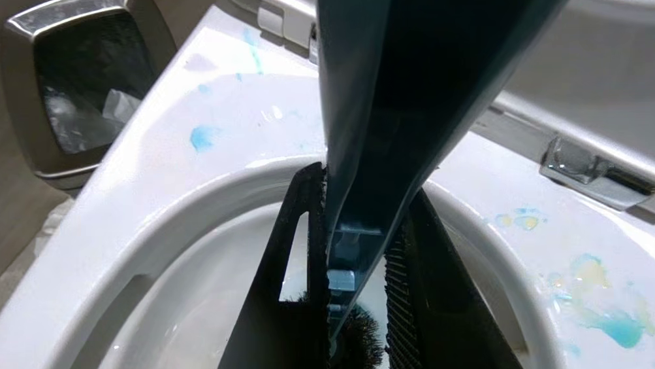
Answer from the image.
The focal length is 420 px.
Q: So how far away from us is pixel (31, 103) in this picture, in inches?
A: 17.0 in
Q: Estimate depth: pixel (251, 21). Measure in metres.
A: 0.309 m
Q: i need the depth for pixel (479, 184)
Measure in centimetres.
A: 27.8 cm
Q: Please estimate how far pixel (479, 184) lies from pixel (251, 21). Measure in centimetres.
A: 19.8 cm
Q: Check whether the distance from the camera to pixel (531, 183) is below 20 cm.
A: Nope
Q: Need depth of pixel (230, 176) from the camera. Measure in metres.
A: 0.276 m
